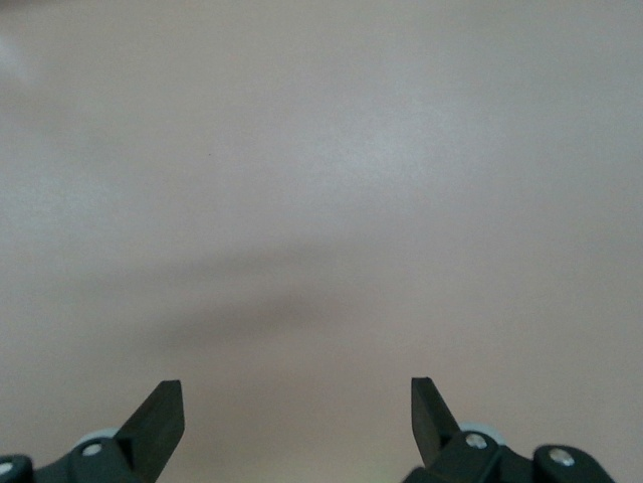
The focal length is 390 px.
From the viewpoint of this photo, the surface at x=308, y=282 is 64.2 centimeters away.
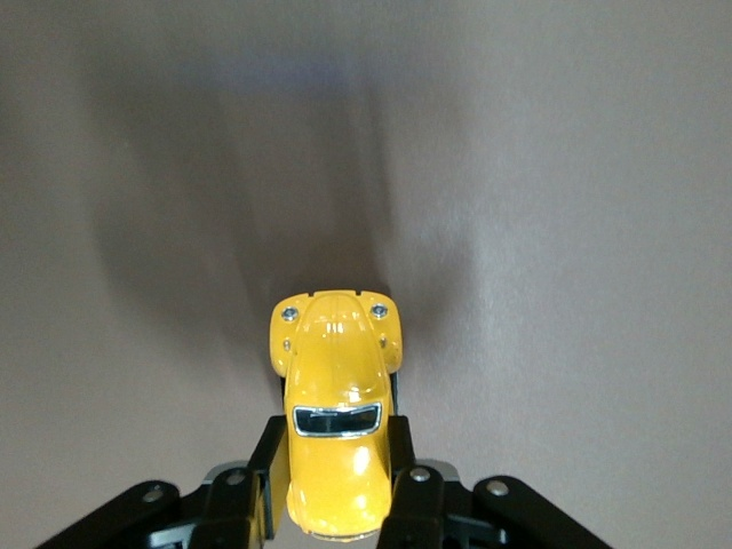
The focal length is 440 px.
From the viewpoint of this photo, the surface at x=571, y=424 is 17.6 centimeters away.
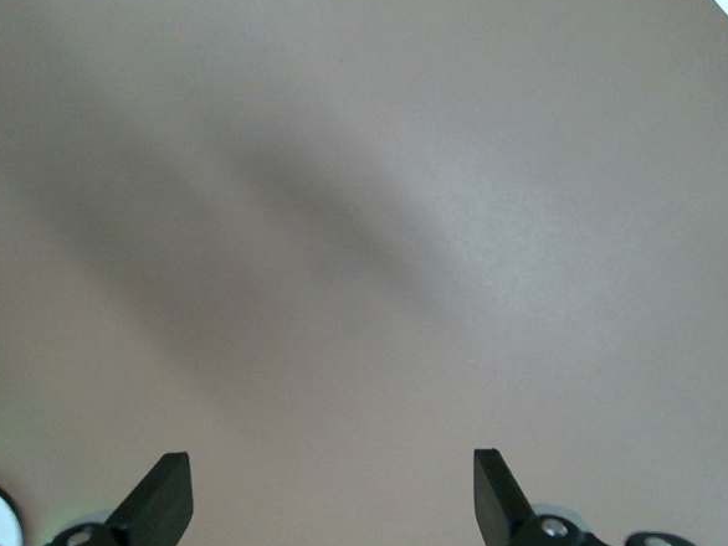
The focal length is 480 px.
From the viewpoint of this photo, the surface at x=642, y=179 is 45.4 centimeters away.
